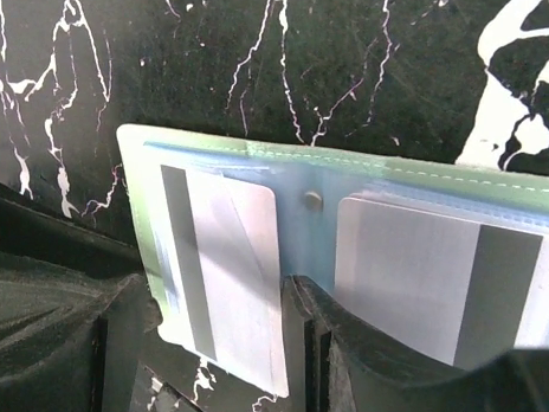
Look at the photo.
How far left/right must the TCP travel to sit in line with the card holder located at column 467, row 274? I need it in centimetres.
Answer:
Right 6.6 centimeters
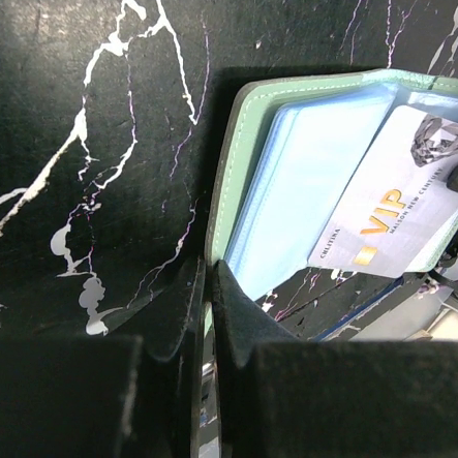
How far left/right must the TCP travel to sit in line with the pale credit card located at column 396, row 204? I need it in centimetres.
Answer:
Right 8.3 centimeters
